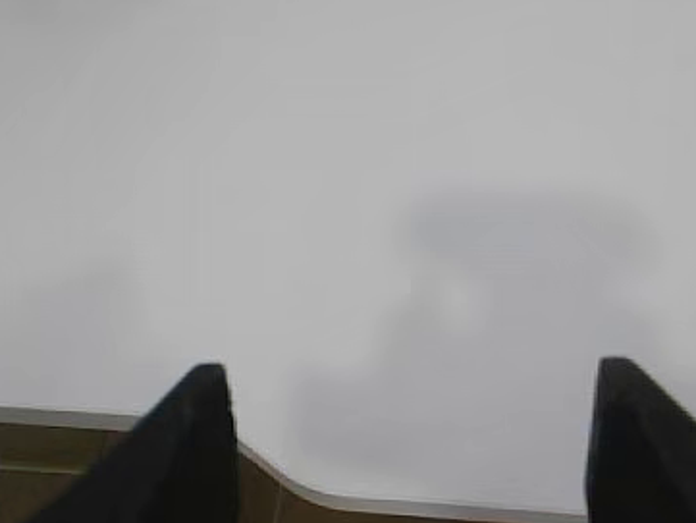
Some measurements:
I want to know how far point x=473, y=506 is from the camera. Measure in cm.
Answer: It's about 33.9 cm away.
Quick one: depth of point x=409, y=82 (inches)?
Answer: I'd estimate 17.5 in.
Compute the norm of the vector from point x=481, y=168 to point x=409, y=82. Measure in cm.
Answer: Close to 6.1 cm.
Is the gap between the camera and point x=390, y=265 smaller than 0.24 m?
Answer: no
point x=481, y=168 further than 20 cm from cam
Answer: yes
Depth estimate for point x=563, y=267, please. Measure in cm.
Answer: Close to 38.7 cm.
